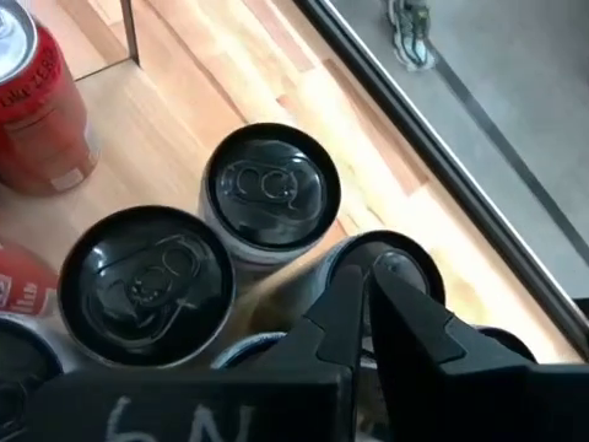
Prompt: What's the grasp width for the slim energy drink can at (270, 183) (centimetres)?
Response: Around 5.7 cm across.

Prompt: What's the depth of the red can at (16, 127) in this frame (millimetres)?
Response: Its depth is about 182 mm.

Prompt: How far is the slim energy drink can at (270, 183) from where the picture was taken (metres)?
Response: It's about 0.160 m away.

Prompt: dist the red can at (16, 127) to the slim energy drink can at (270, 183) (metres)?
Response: It comes to 0.126 m.

